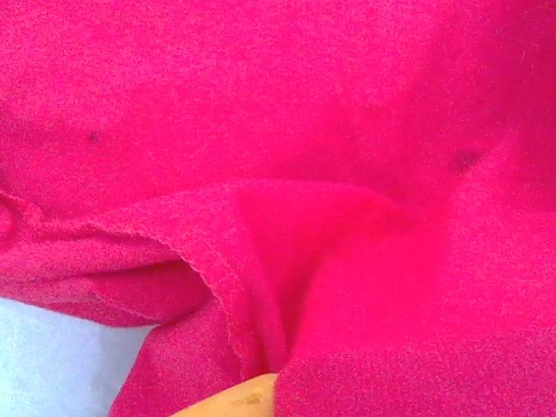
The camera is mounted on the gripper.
The camera is separated from the spot at pixel x=258, y=76 by 173 mm.
The camera is separated from the spot at pixel x=550, y=70 by 181 mm.
The camera is separated from the spot at pixel x=112, y=409 by 150 mm.
The camera is separated from the spot at pixel x=516, y=131 by 184 mm.
